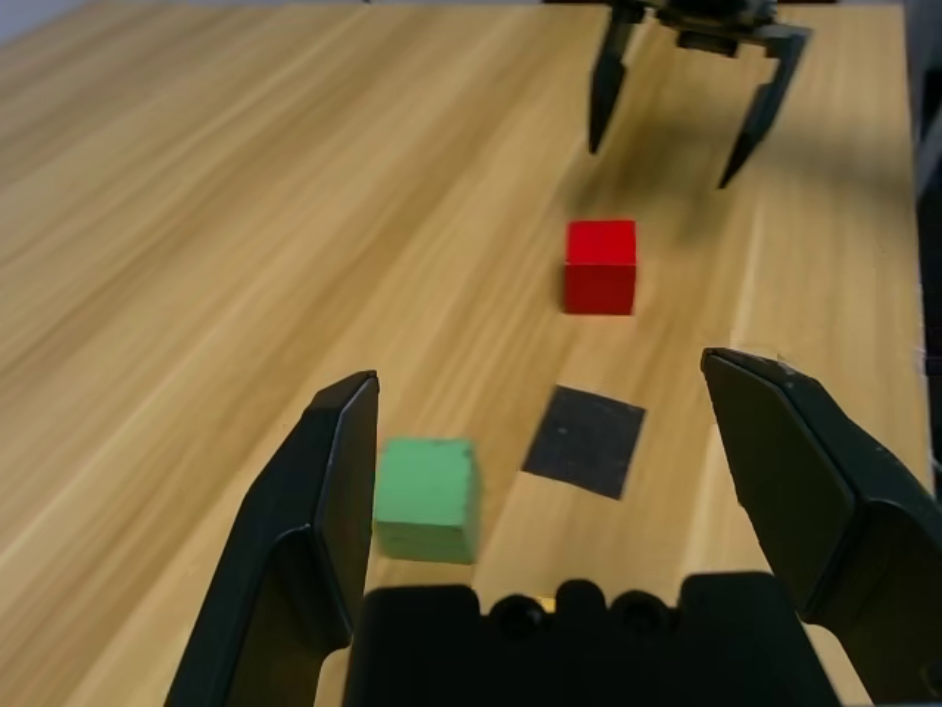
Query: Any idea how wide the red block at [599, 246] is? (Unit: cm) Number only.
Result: 3.7
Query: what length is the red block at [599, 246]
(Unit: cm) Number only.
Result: 5.4
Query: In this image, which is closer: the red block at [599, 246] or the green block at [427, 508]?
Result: green block
